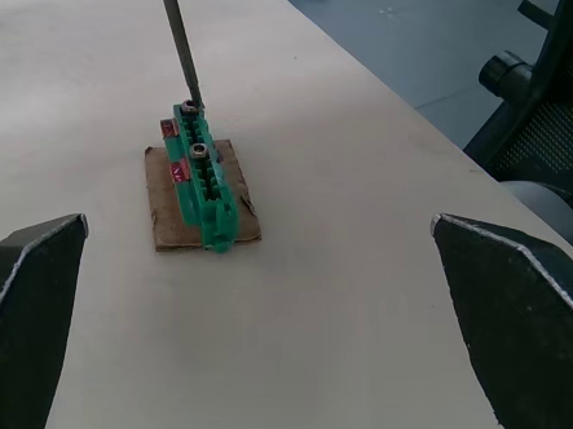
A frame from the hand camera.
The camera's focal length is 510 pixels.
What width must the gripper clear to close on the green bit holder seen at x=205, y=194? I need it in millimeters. 14 millimeters
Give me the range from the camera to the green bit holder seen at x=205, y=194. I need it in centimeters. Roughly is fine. 13 centimeters
